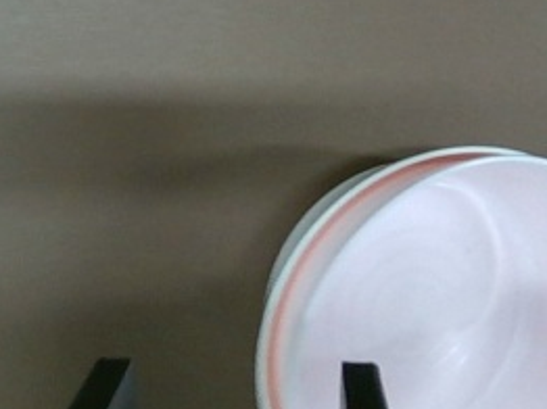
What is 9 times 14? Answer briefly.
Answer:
126
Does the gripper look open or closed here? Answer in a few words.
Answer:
Open
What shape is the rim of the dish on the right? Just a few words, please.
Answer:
Round
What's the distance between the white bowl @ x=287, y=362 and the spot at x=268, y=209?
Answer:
5.2cm
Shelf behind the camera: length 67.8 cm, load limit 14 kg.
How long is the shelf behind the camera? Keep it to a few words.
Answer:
67.8 cm
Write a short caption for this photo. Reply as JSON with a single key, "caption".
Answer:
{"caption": "Stacked round dishes on a plain brown surface, seen from a gripper's camera"}
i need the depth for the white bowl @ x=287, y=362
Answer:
23.3cm
